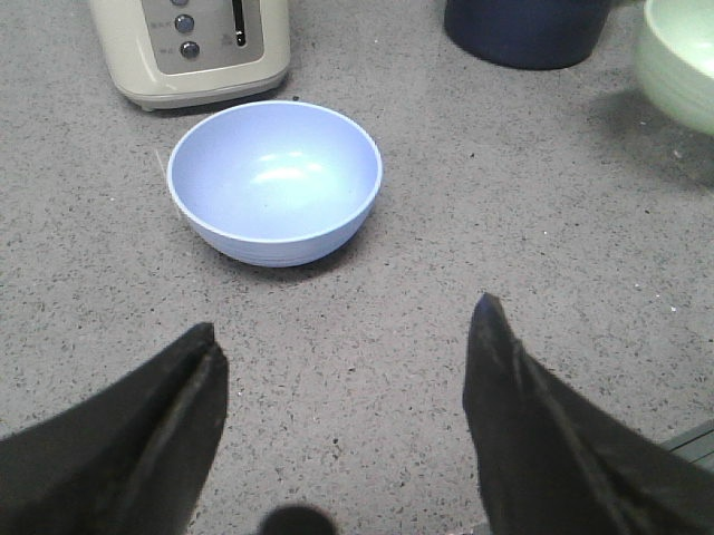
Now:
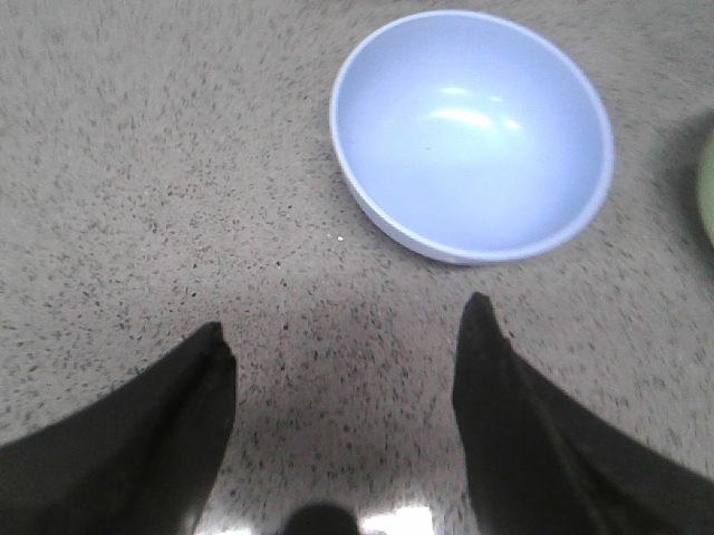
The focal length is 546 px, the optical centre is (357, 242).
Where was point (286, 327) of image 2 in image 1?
hidden
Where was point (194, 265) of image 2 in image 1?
[79, 326]
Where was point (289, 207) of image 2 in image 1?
[157, 269]
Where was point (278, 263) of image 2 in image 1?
[152, 309]
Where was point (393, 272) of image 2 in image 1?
[251, 294]
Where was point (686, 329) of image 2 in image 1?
[491, 280]
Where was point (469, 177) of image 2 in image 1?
[299, 216]
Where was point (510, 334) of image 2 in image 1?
[354, 316]
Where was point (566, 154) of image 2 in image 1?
[358, 177]
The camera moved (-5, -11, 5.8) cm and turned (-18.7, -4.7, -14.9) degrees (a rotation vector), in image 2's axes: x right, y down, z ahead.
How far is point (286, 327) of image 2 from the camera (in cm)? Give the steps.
In image 1: hidden, so can't triangulate
Estimated depth ≈ 26.9 cm
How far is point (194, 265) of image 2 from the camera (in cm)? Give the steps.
In image 1: (79, 326)
Lens distortion: small
Corrected for the turn = (79, 326) rotated by (18.7, 4.7, 14.9) degrees = (138, 80)
Shift in y = 80 − 265 = -185 px
Pixels from centre = 80 − 242 = -162 px
Depth = (focal length × move down − pixels from centre × move ahead) ÷ shift = (546 × (-11) − (-162) × 5.8) ÷ (-185) = (-6006 − (-939.6)) ÷ (-185) = -5066.4 ÷ (-185) = 27.4 cm
